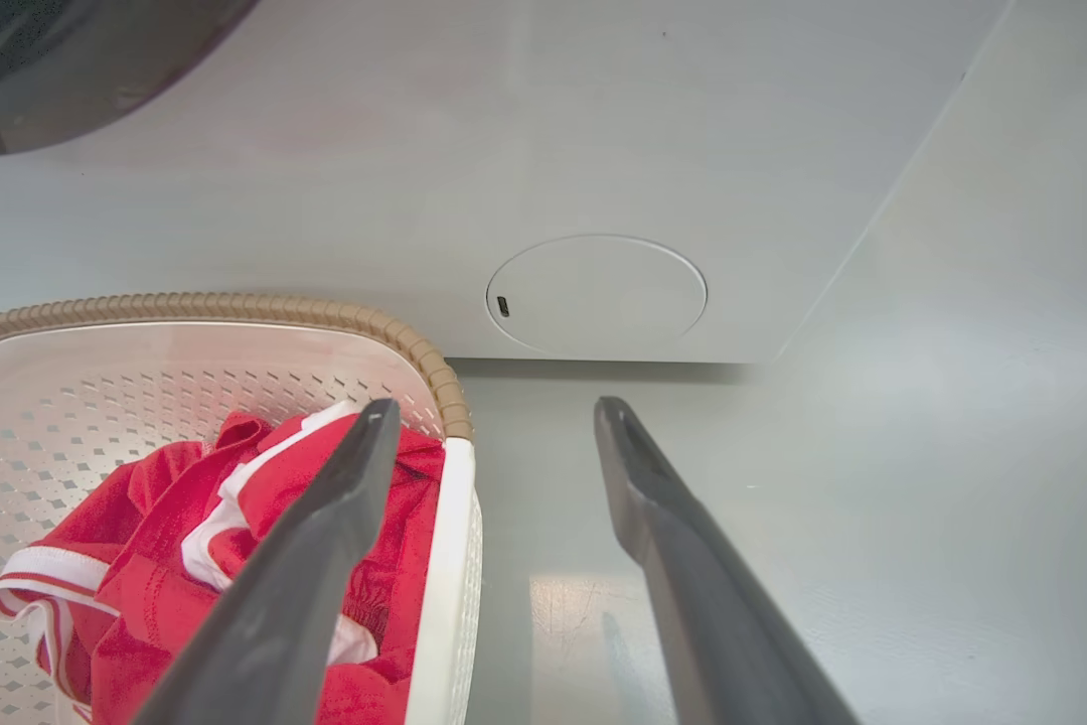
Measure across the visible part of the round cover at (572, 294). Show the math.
Real size ≈ 12.6 cm
Edges: (485, 291), (706, 301)
Size in the image = √((706 - 485)² + (301 - 291)²) = 221 px
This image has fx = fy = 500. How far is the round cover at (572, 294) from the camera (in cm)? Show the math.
Distance from the camera = focal length · real size / size in the image = 500 · 12.6 / 221 = 28.5 cm
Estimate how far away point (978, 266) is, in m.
0.341
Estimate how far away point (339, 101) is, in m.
0.184
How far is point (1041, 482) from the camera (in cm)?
27.2
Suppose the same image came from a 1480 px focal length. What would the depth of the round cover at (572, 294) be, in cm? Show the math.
Distance from the camera = focal length · real size / size in the image = 1480 · 12.6 / 221 = 84.4 cm
